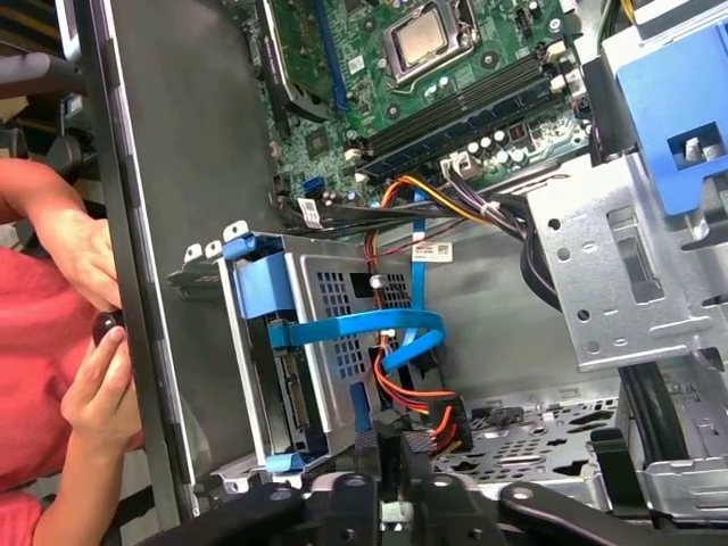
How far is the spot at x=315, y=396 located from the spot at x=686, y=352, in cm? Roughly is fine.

15

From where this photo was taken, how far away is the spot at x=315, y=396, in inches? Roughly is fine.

9

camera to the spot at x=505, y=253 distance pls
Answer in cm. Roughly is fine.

31

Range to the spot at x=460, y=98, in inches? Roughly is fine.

12

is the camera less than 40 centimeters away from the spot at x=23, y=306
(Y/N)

N.

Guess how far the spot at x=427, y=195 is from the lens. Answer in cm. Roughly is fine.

27

